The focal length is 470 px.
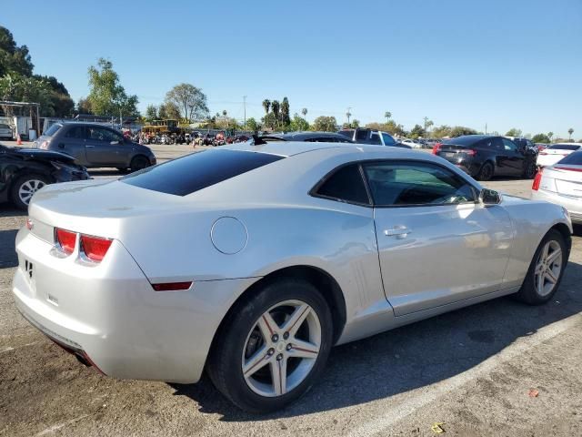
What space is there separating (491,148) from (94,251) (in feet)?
51.1

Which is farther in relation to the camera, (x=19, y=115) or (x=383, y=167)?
(x=19, y=115)

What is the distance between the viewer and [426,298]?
130 inches

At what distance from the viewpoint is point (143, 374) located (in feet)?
7.54

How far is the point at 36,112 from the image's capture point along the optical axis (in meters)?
38.1

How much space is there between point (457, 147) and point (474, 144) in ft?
1.79

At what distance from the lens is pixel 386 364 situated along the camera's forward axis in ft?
10.6

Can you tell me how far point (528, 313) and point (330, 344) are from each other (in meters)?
2.40

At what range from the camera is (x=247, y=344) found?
254 cm

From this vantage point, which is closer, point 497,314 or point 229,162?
point 229,162

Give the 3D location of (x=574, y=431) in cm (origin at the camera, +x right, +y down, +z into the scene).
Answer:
(155, 116, 257)

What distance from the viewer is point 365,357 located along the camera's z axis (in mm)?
3336

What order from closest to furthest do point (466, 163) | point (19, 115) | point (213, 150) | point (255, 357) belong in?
1. point (255, 357)
2. point (213, 150)
3. point (466, 163)
4. point (19, 115)

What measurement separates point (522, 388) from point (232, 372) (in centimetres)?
189

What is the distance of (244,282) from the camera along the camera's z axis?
235cm

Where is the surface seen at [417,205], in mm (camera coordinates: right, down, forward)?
(908, -94, 3369)

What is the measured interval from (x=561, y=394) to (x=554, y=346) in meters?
0.75

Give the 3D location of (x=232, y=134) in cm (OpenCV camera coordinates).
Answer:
(-728, -1045, 5847)

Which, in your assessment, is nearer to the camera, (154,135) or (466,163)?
(466,163)

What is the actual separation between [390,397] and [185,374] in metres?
1.25

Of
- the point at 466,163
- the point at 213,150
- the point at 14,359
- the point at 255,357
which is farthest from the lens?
the point at 466,163

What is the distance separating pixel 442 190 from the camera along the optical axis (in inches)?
143

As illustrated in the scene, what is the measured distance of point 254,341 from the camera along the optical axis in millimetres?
2578
